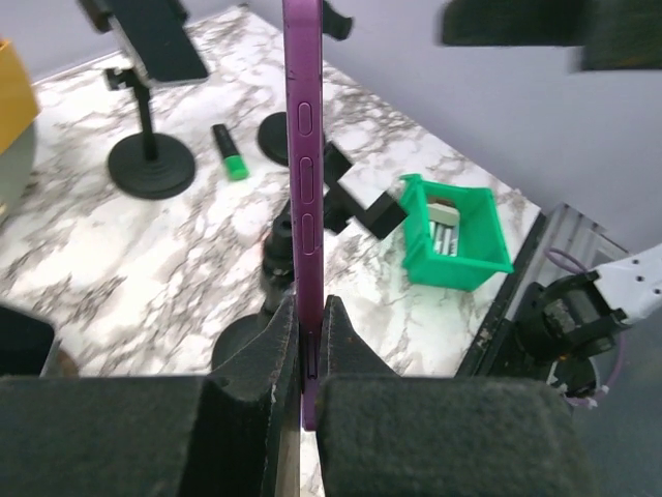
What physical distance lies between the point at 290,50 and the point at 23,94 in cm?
46.4

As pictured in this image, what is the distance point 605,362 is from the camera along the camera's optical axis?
573mm

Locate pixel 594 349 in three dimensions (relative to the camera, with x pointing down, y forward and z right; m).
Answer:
(0.105, 0.440, 0.285)

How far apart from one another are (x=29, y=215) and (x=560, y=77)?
74.8cm

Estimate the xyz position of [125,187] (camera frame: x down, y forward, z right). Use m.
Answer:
(-0.084, 0.514, -0.267)

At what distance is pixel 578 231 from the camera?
2.327 ft

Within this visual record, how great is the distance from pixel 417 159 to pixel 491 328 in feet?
1.024

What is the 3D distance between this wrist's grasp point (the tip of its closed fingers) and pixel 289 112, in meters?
0.080

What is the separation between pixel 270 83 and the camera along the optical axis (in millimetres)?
712

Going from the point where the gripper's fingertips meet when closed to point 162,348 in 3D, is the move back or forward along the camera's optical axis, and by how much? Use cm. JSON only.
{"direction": "forward", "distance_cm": 28.5}

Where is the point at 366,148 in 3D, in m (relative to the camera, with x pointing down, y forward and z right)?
(-0.177, 0.684, 0.054)

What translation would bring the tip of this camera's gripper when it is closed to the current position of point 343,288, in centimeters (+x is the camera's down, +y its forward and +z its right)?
(2.6, 38.2, 1.9)

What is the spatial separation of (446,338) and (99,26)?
498mm

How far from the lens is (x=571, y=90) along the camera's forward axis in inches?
23.97

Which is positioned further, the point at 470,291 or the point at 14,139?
the point at 470,291

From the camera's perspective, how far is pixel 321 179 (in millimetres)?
94

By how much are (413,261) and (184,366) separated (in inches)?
12.10

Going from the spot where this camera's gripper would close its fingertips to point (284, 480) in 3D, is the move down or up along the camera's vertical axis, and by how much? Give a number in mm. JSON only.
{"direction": "down", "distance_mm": 23}

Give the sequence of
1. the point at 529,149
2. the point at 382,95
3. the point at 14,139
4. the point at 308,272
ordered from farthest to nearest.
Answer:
1. the point at 382,95
2. the point at 529,149
3. the point at 14,139
4. the point at 308,272

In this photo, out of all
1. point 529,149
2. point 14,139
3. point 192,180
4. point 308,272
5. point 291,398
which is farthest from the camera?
point 529,149

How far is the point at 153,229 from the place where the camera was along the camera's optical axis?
0.506 meters

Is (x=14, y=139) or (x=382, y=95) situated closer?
(x=14, y=139)

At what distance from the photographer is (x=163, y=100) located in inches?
24.64

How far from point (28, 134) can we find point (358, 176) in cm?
40.0

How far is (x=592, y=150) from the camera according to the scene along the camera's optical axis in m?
0.645

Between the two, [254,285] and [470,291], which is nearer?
[254,285]

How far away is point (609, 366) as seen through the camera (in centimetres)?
57.1
